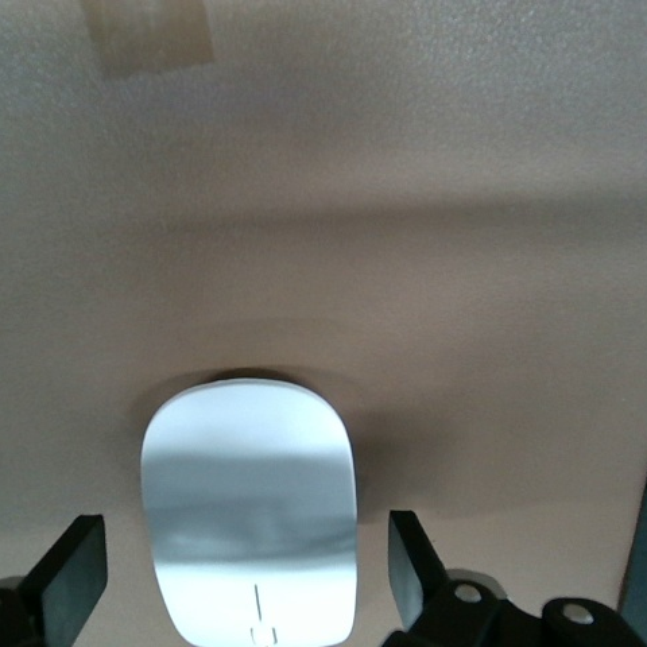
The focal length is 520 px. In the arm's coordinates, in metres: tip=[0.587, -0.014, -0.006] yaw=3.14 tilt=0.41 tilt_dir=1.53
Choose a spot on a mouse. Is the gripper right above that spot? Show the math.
Mouse: at (250, 498)
Spot straight below the gripper: (249, 526)
Offset right in the image ≈ 0.002 m
Offset up in the image ≈ 0.021 m
Image right, in the arm's axes = (cos(yaw), sin(yaw)) = (cos(3.14), sin(3.14)) = (-1.000, 0.002)
Image up, in the arm's axes = (-sin(yaw), cos(yaw)) = (-0.002, -1.000)
Move = offset right × image right + offset up × image up = 0.002 × (-1.000, 0.002) + 0.021 × (-0.002, -1.000) = (-0.002, -0.021) m
Goal = tip + move = (0.587, -0.014) + (-0.002, -0.021) = (0.585, -0.035) m
Length of the move = √((-0.002)² + (-0.021)²) = 0.021 m
Lined up (within 0.02 m)? 0.021 ≥ 0.02, so no
